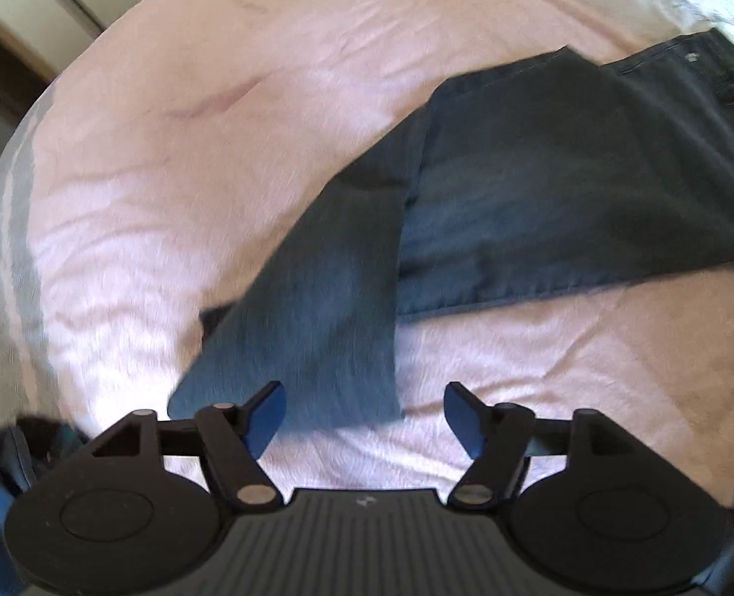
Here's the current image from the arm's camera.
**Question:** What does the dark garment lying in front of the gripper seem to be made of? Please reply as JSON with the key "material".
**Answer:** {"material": "denim fabric"}

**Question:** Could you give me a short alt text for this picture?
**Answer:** Robot gripper above partly folded dark trousers

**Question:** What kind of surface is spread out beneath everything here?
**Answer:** A wrinkled pale pink sheet

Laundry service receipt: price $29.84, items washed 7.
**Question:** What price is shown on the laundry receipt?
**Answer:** $29.84

**Question:** I want to know how far the pink bedsheet at <174, 181> is from pixel <520, 40>.
**Answer:** 15.4 inches

**Question:** which one closer to camera, pixel <343, 363> or the pink bedsheet at <174, 181>?
**Answer:** Pixel <343, 363>

**Question:** How far is pixel <250, 305> from me, looking through this camera?
**Answer:** 10.3 inches

